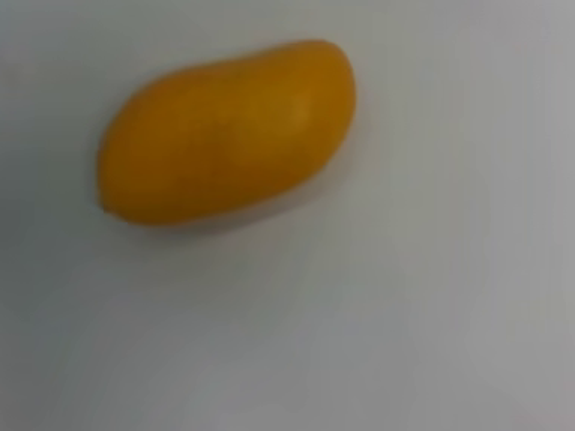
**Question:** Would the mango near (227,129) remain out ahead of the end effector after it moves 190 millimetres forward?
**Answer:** Yes

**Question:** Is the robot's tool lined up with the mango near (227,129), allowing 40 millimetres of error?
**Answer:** No

